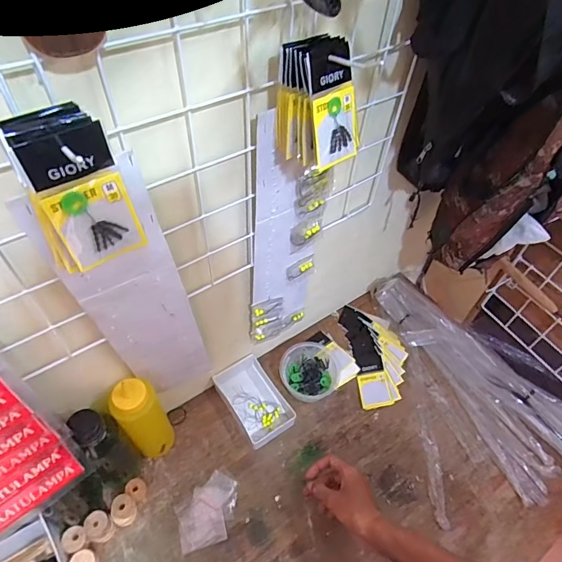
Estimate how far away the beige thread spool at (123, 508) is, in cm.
60.2
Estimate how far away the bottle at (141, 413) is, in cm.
60.0
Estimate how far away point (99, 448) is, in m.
0.547
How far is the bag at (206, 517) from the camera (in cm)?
62.4
